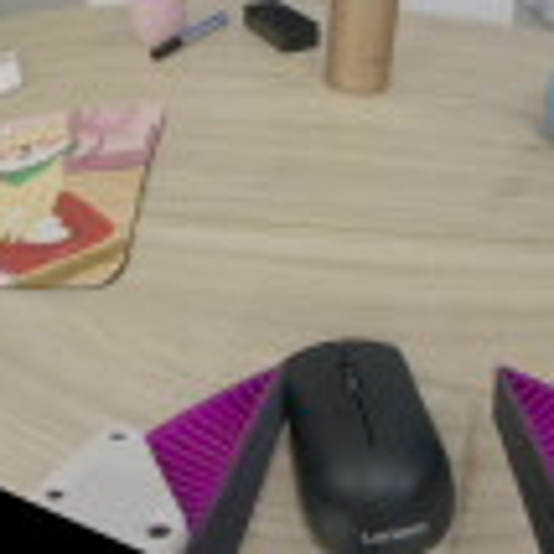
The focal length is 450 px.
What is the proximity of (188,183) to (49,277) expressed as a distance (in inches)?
4.76

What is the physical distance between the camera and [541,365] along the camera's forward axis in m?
0.209

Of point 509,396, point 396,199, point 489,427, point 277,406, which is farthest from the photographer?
point 396,199

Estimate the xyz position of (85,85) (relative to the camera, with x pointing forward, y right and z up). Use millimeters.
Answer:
(427, -219, 190)

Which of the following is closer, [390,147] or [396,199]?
[396,199]

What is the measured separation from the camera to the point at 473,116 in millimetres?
373

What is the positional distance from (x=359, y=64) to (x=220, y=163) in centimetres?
16.0

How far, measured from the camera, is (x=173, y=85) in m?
0.415

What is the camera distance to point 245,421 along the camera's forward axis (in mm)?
136

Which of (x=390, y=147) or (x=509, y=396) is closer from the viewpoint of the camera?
(x=509, y=396)

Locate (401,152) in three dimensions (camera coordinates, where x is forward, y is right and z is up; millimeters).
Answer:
(334, 95, 96)

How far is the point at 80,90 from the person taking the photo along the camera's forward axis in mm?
420

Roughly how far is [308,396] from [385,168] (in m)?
0.210

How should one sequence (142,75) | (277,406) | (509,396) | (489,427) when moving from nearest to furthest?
(509,396)
(277,406)
(489,427)
(142,75)

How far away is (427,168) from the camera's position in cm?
32.1

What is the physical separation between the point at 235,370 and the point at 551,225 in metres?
0.234

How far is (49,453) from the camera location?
18.9cm

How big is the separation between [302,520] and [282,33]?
1.489 feet

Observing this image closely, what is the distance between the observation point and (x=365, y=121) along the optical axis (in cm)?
36.3

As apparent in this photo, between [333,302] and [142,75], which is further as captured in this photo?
[142,75]

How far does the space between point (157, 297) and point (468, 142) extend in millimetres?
275

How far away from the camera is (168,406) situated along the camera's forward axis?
0.685ft

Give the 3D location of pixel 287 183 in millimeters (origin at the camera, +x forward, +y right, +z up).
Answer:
(311, 6, 64)
